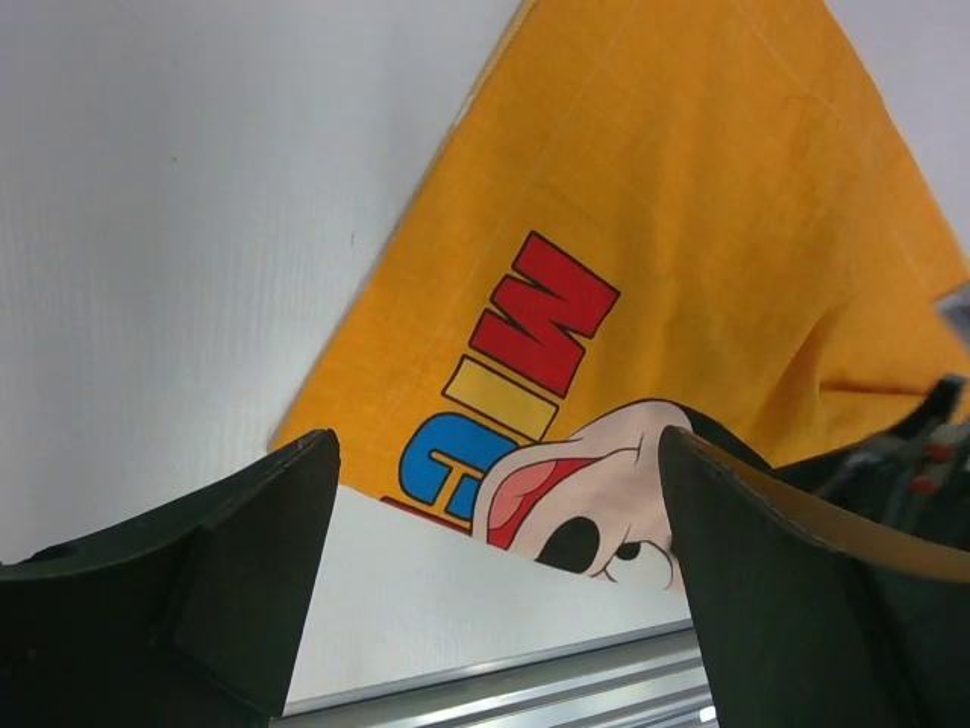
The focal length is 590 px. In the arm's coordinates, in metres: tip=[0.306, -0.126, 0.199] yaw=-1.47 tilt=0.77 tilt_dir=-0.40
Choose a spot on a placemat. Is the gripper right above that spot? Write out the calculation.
Placemat: pixel (653, 258)
Where the gripper would land: (354, 336)
Offset right in the image ≈ 0.190 m
Offset up in the image ≈ 0.037 m
Image right, in the arm's axes = (cos(yaw), sin(yaw)) = (cos(-1.47), sin(-1.47)) = (0.101, -0.995)
Image up, in the arm's axes = (-sin(yaw), cos(yaw)) = (0.995, 0.101)
Move = offset right · image right + offset up · image up = 0.190 · (0.101, -0.995) + 0.037 · (0.995, 0.101) = (0.056, -0.185) m
Target = tip + move = (0.306, -0.126) + (0.056, -0.185) = (0.362, -0.311) m
Distance to move = √(0.056² + (-0.185)²) = 0.193 m
Lined up (within 0.02 m)? 0.193 ≥ 0.02, so no
